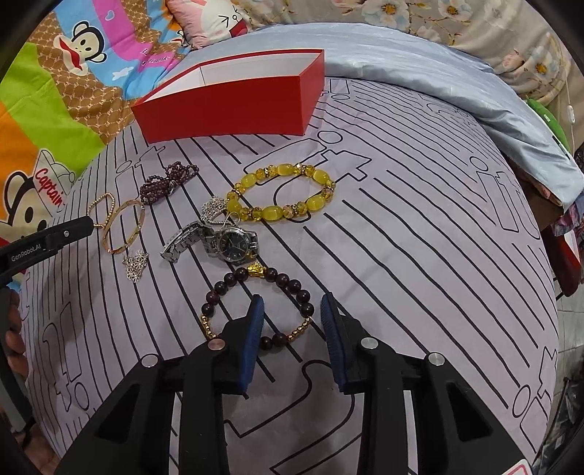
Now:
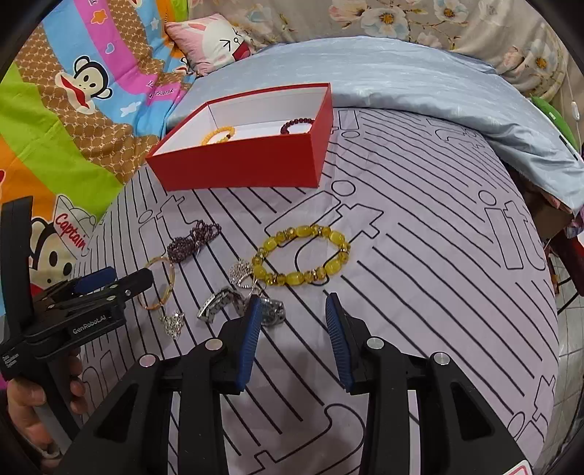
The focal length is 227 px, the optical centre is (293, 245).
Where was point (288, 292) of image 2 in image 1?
[264, 228]
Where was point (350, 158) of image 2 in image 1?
[339, 114]
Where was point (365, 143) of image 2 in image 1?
[355, 104]
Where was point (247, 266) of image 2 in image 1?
[221, 203]
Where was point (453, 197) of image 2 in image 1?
[443, 156]
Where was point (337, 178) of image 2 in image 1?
[323, 129]
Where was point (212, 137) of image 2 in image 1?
hidden
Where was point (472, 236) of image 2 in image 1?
[464, 192]
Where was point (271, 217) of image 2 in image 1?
[252, 158]
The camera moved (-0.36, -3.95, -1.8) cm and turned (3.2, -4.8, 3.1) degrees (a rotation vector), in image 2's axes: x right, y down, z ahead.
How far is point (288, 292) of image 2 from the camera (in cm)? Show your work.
Same point in image 1: (264, 228)
Lens distortion: small
Corrected for the turn = (264, 228) rotated by (-3.2, 4.8, -3.1) degrees = (283, 242)
Disparity in y = 242 − 292 = -50 px
Pixels from centre = 242 − 245 = -3 px
Depth = (focal length × move down − pixels from centre × move ahead) ÷ disparity = (227 × (-3.95) − (-3) × (-1.8)) ÷ (-50) = (-896.65 − 5.4) ÷ (-50) = -902.05 ÷ (-50) = 18.0 cm
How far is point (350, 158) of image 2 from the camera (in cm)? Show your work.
Same point in image 1: (339, 114)
Lens distortion: too large to triangulate
Depth by eye ≈ 25.4 cm
